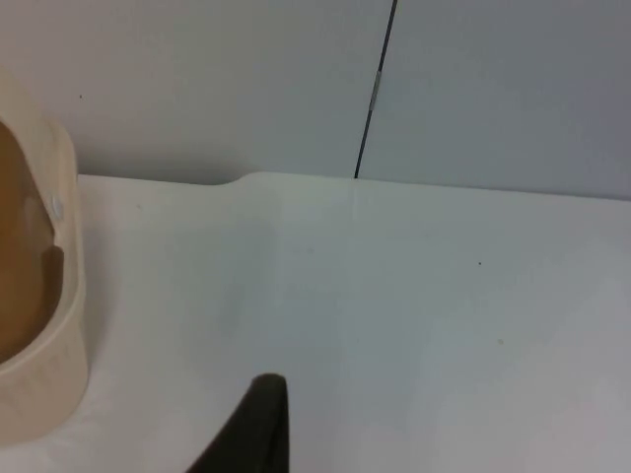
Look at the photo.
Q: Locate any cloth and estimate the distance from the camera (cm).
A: Cloth not visible
Q: The grey partition wall at (444, 90) is how far from the camera in cm? Leave out the unit.
A: 59.1
Q: Work out how far the spot at pixel (455, 405) is from the camera's viewpoint. Measure in cm. Leave out the unit.
A: 52.6
